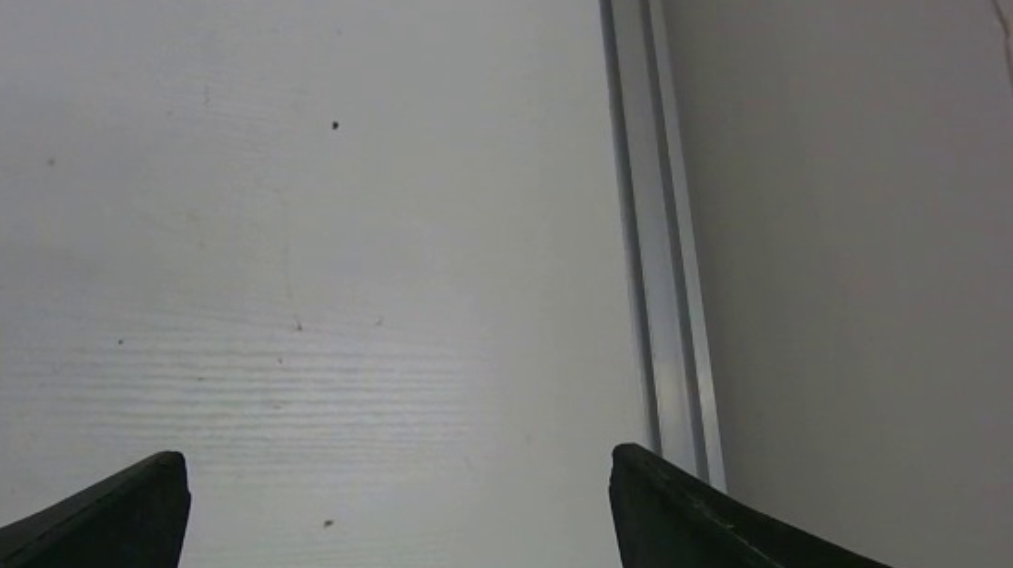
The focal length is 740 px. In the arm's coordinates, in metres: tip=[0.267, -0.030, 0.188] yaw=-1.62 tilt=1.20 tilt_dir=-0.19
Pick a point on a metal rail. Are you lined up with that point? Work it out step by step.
Metal rail: pixel (652, 254)
Spot straight below the gripper: (276, 534)
Gap right in the picture: about 0.203 m
Gap up in the picture: about 0.159 m
Picture right, in the arm's axes = (cos(yaw), sin(yaw)) = (cos(-1.62), sin(-1.62)) = (-0.049, -0.999)
Picture up, in the arm's axes = (-sin(yaw), cos(yaw)) = (0.999, -0.049)
Move = gap right * picture right + gap up * picture up = 0.203 * (-0.049, -0.999) + 0.159 * (0.999, -0.049) = (0.149, -0.211) m
Target = tip + move = (0.267, -0.030) + (0.149, -0.211) = (0.416, -0.241) m
Distance to move = sqrt(0.149^2 + (-0.211)^2) = 0.258 m
Lined up (within 0.02 m)? 0.258 >= 0.02, so no
